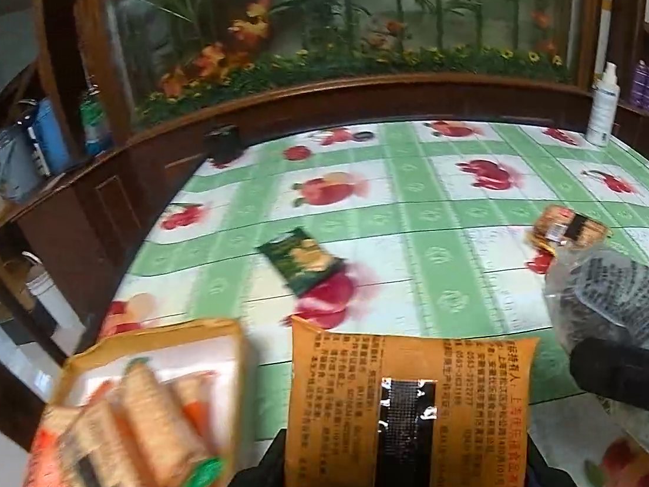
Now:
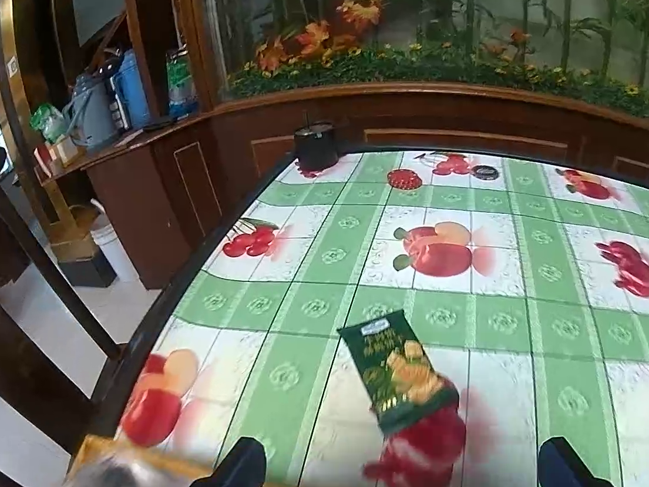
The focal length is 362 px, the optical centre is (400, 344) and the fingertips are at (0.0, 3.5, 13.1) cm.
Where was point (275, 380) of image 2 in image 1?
[212, 290]
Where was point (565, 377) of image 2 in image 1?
[430, 242]
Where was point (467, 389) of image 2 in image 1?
[355, 261]
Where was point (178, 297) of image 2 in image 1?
[129, 263]
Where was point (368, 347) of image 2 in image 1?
[277, 250]
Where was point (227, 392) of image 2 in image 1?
[177, 308]
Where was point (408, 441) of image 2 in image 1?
[312, 297]
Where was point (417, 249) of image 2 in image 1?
[309, 192]
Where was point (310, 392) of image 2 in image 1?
[238, 289]
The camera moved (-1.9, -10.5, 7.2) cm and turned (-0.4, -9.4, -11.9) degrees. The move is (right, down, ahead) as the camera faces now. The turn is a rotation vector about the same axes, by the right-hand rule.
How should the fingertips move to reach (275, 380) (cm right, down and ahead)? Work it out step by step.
Same point in image 1: (212, 290)
Lens distortion: too large to triangulate
Depth ≈ 24.0 cm
Right of the camera ≈ -8.7 cm
Down from the camera ≈ 2.6 cm
From the fingertips = (right, down, depth) − fingertips = (-8.7, 2.6, 24.0) − (0.0, 3.5, 13.1) = (-8.7, -0.9, 10.9) cm
Between the fingers? no
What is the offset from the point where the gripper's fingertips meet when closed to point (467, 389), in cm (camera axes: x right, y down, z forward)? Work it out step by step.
Same point in image 1: (355, 261)
Lens distortion: small
Corrected for the turn = (355, 261) rotated by (0.4, 9.4, 11.9) degrees = (432, 257)
Parallax in y = 257 − 389 = -132 px
Pixels from centre = 257 − 344 = -87 px
Depth = (focal length × move down − pixels from centre × move ahead) ÷ parallax = (362 × (-10.5) − (-87) × 7.2) ÷ (-132) = (-3801 − (-626.4)) ÷ (-132) = -3174.6 ÷ (-132) = 24.1 cm
Right of the camera = (x − centre x) × depth ÷ focal length = (467 − 400) × 24.1 ÷ 362 = 4.5 cm
Down from the camera = (y − centre y) × depth ÷ focal length = (389 − 344) × 24.1 ÷ 362 = 3.0 cm
From the fingertips = (right, down, depth) − fingertips = (4.5, 3.0, 24.1) − (0.0, 3.5, 13.1) = (4.5, -0.5, 11.0) cm
Between the fingers? no
